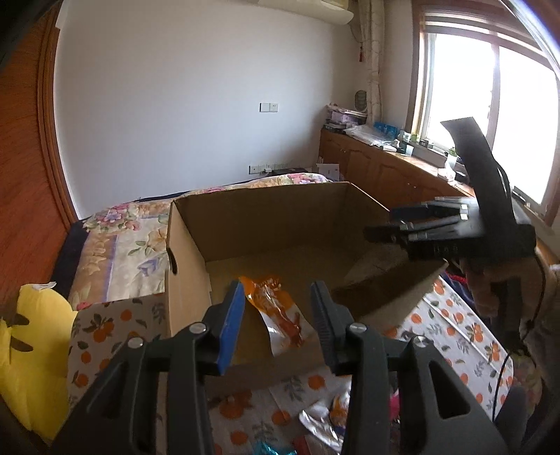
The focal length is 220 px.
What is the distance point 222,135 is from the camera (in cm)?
167.3

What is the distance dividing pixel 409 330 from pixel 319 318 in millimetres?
262

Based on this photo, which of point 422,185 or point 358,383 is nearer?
point 358,383

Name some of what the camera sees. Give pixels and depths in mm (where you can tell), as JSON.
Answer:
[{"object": "window", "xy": [490, 115]}, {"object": "light switch", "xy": [267, 106], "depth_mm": 1680}]

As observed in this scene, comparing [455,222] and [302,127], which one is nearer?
[455,222]

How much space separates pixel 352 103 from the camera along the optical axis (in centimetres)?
195.6

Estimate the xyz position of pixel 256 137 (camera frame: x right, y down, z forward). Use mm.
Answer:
(-200, -863, 1813)

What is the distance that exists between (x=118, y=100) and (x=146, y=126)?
359mm

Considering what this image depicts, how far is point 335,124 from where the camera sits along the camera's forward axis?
185.0 centimetres

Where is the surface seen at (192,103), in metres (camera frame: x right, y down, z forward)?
(-0.688, -1.032, 1.402)

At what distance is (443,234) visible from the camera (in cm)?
12.7

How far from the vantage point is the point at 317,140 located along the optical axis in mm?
2078

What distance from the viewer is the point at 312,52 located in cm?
148.0

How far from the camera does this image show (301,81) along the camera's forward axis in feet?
5.375

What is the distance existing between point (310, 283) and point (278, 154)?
186.7 centimetres

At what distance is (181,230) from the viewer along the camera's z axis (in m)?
0.260

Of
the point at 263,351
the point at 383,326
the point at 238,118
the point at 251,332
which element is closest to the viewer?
the point at 383,326

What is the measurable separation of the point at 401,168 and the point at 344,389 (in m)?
1.504
